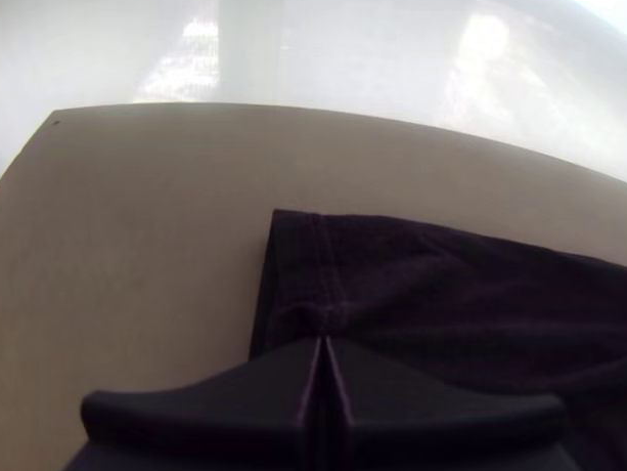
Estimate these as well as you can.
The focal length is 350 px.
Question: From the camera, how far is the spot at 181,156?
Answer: 251 mm

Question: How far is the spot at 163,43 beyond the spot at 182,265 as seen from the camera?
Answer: 168 mm

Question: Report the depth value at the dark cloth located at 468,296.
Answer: 200 mm

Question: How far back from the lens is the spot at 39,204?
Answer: 208 mm

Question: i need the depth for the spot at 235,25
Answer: 350 mm

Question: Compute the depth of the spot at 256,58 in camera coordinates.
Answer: 384 mm

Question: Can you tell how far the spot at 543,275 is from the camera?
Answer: 217 mm

